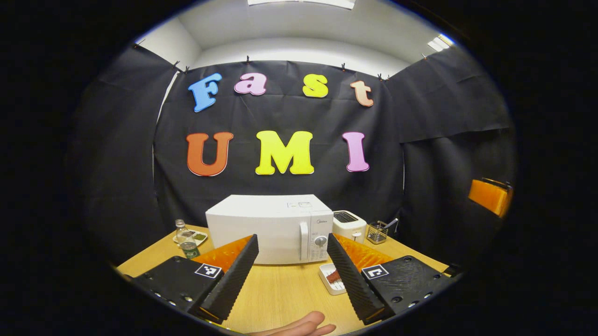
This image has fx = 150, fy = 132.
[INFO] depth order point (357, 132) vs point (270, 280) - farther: Point (357, 132)
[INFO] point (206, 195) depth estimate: 0.742 metres
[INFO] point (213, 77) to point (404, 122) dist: 1.427 metres
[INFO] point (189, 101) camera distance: 0.723 metres
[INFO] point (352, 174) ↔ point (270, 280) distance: 0.792 metres
